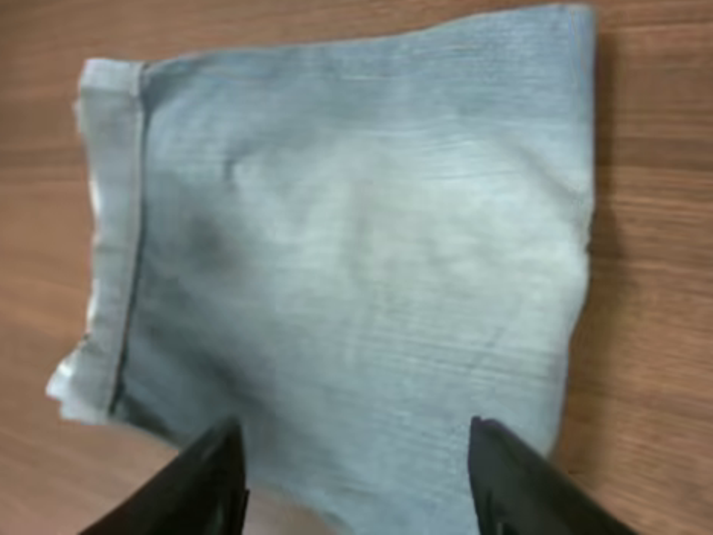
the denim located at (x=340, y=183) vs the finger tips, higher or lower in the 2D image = Higher
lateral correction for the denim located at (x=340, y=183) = Left
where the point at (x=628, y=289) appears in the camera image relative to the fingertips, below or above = Above
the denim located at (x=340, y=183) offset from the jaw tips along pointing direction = 16 cm
